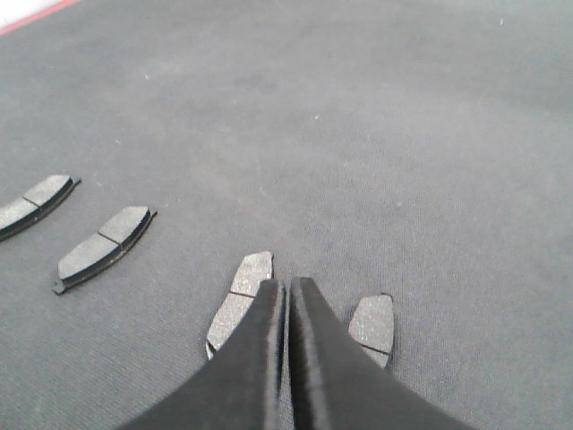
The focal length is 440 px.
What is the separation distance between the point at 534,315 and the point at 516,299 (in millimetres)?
17

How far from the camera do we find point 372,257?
0.398 m

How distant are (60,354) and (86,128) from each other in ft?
1.049

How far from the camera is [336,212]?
44.1cm

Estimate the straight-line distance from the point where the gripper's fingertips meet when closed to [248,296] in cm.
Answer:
25.0

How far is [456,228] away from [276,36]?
485 mm

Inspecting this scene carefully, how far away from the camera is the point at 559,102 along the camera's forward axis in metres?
0.570

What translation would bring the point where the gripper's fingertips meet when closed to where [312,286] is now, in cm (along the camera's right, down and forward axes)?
(0.6, -0.9, -1.2)

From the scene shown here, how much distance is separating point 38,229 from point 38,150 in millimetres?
142

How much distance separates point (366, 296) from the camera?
0.368m

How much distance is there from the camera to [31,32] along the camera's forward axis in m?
0.806

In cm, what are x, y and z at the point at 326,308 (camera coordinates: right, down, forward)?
(0.8, 2.4, 9.6)

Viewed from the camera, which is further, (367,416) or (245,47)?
(245,47)

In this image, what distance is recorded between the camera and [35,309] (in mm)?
376

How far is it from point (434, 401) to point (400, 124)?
0.338 m

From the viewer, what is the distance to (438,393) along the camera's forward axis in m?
0.309

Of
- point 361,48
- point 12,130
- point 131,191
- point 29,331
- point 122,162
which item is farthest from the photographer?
point 361,48

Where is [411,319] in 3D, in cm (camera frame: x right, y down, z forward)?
(9.8, 9.5, 35.1)

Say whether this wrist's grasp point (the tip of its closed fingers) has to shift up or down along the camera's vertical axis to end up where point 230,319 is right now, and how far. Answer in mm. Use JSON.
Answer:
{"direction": "down", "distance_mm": 65}

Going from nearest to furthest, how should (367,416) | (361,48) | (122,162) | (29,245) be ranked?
1. (367,416)
2. (29,245)
3. (122,162)
4. (361,48)

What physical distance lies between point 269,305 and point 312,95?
53.6 centimetres

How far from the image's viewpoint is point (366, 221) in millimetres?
430

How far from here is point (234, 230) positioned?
43.0cm

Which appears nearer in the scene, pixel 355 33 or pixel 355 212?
pixel 355 212

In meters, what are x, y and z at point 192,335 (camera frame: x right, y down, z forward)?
(-0.075, 0.108, 0.350)

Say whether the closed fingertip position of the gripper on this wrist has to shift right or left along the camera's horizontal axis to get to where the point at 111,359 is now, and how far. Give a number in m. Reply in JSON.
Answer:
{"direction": "left", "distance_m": 0.134}

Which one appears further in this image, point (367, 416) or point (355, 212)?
point (355, 212)
